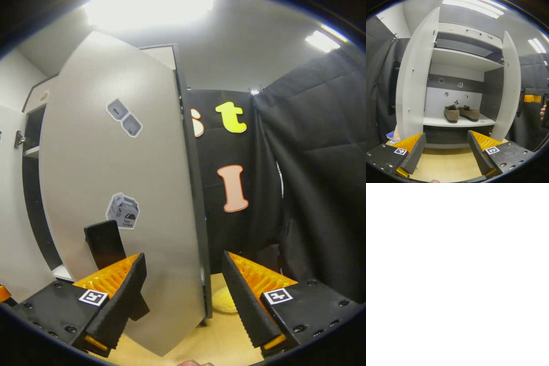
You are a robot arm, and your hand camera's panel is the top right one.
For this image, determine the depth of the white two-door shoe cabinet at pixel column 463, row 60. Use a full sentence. From where the picture was taken, the white two-door shoe cabinet at pixel column 463, row 60 is about 19 inches away.
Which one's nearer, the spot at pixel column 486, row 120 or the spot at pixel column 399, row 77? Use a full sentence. Of the spot at pixel column 486, row 120 and the spot at pixel column 399, row 77, nearest the camera position is the spot at pixel column 399, row 77.
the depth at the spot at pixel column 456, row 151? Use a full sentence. The spot at pixel column 456, row 151 appears at a camera distance of 19 inches.
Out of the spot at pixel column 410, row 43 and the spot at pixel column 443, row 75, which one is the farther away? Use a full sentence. Of the spot at pixel column 410, row 43 and the spot at pixel column 443, row 75, the one sitting further away is the spot at pixel column 443, row 75.
